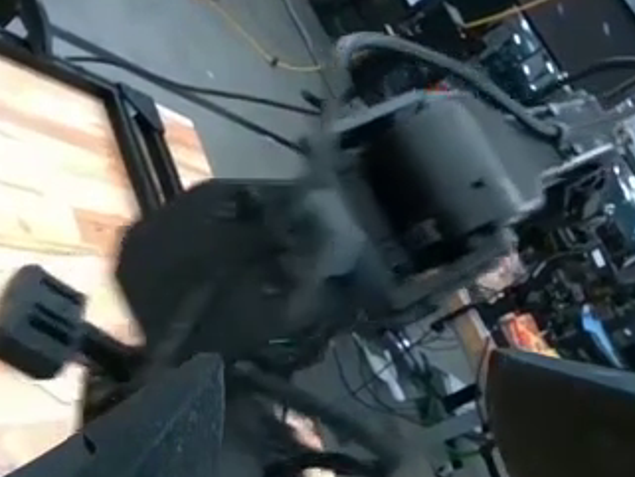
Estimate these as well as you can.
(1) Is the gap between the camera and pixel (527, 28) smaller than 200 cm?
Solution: No
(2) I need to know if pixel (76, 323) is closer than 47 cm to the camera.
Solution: Yes
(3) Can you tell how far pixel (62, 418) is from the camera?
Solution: 50.3 cm
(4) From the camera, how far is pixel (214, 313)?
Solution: 20.8 cm
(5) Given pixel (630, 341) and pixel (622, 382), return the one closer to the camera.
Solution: Pixel (622, 382)
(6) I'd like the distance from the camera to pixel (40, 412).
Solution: 48.8 cm
